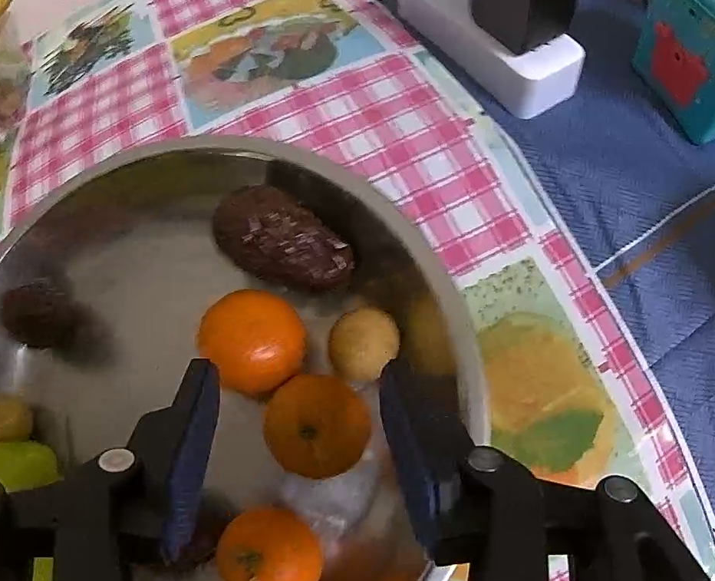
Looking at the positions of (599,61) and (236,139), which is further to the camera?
(599,61)

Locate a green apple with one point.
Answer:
[12,463]

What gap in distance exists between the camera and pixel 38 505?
6.3 cm

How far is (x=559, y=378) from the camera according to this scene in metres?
0.172

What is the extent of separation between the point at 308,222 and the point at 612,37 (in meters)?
0.240

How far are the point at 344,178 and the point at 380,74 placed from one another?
0.088 m

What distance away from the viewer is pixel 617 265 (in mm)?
184

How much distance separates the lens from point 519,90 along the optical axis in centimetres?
20.8

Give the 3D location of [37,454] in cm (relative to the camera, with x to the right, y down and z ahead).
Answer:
(-12.9, 7.2, 15.4)

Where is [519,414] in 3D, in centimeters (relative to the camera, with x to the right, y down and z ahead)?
(6.3, 4.8, 16.9)

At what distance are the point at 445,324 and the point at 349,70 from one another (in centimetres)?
15.1

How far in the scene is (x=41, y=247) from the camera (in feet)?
0.623

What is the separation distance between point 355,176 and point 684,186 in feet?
0.557

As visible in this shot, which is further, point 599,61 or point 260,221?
point 599,61

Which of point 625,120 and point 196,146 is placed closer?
point 196,146

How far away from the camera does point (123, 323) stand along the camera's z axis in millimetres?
198

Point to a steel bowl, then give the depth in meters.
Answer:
(459, 338), 0.148 meters

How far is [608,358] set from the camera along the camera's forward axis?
17.2cm

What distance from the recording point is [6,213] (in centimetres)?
22.5
